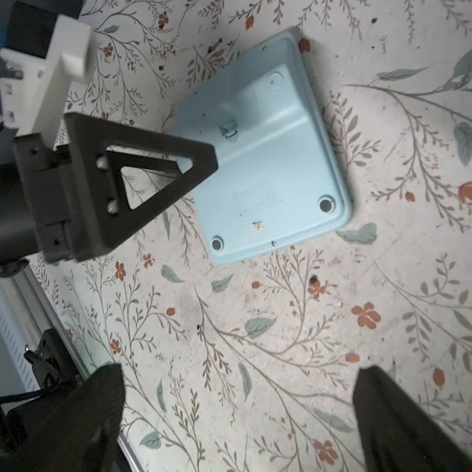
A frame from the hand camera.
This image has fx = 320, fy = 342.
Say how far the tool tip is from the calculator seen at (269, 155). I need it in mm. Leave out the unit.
159

